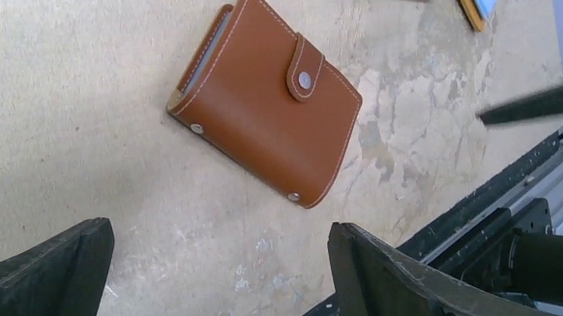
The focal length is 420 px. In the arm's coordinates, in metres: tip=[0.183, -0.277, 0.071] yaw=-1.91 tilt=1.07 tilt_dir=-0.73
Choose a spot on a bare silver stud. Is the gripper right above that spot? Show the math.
Bare silver stud: pixel (305, 79)
Spot straight below the gripper: (150, 224)
Gap right in the image ≈ 0.074 m
Gap up in the image ≈ 0.077 m
Image right, in the arm's axes = (cos(yaw), sin(yaw)) = (cos(-1.91), sin(-1.91)) = (-0.333, -0.943)
Image up, in the arm's axes = (-sin(yaw), cos(yaw)) = (0.943, -0.333)
Move = gap right · image right + gap up · image up = 0.074 · (-0.333, -0.943) + 0.077 · (0.943, -0.333) = (0.048, -0.095) m
New position = tip + move = (0.183, -0.277) + (0.048, -0.095) = (0.231, -0.372) m
Length of the move = √(0.048² + (-0.095)²) = 0.106 m
Lined up (within 0.02 m)? 0.106 ≥ 0.02, so no
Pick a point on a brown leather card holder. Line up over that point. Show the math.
Brown leather card holder: pixel (261, 99)
Spot straight below the gripper: (150, 224)
Gap right in the image ≈ 0.048 m
Gap up in the image ≈ 0.063 m
Image right, in the arm's axes = (cos(yaw), sin(yaw)) = (cos(-1.91), sin(-1.91)) = (-0.333, -0.943)
Image up, in the arm's axes = (-sin(yaw), cos(yaw)) = (0.943, -0.333)
Move = gap right · image right + gap up · image up = 0.048 · (-0.333, -0.943) + 0.063 · (0.943, -0.333) = (0.043, -0.066) m
New position = tip + move = (0.183, -0.277) + (0.043, -0.066) = (0.226, -0.343) m
Length of the move = √(0.043² + (-0.066)²) = 0.079 m
Lined up before moving (within 0.02 m)? 0.079 ≥ 0.02, so no
